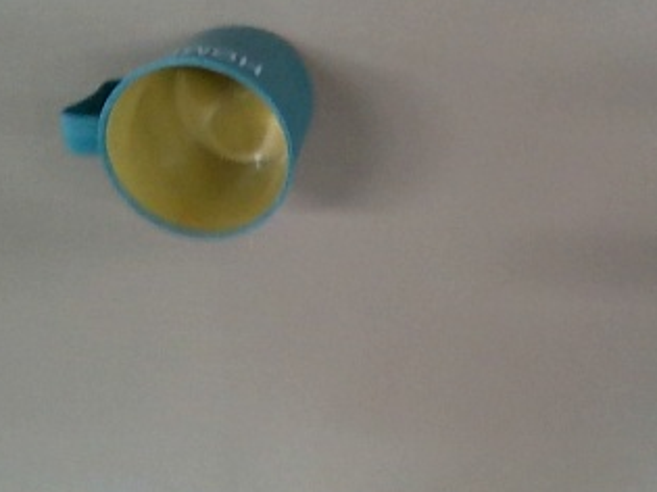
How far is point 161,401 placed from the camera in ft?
1.772

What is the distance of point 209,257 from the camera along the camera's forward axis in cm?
49.1

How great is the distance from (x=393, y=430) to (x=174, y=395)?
0.143 meters

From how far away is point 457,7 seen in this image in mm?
408

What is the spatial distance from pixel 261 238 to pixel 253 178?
0.052 m

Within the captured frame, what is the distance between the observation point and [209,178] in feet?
1.430

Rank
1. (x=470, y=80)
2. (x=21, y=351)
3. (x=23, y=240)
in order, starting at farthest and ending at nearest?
(x=21, y=351), (x=23, y=240), (x=470, y=80)

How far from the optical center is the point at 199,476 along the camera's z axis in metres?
0.563

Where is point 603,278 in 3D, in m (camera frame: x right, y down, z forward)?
(0.162, 0.019, 0.458)

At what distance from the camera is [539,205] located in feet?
1.462

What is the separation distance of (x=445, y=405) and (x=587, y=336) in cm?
10.1

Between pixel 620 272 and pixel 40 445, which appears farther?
pixel 40 445

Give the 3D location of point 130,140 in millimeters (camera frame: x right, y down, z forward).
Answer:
(-90, -49, 390)

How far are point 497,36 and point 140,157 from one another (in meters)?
0.187

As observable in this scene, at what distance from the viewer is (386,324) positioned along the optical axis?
0.492 meters

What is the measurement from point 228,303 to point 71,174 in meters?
0.115

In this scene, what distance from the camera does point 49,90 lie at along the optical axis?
1.513 ft

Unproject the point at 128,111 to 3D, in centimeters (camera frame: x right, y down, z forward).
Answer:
(-9.0, -6.1, 38.2)

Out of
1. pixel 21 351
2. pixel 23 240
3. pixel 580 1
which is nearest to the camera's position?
pixel 580 1

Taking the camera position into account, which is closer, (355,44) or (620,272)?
(355,44)

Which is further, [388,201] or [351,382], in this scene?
[351,382]

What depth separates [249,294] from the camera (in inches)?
19.59

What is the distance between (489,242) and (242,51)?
6.98 inches
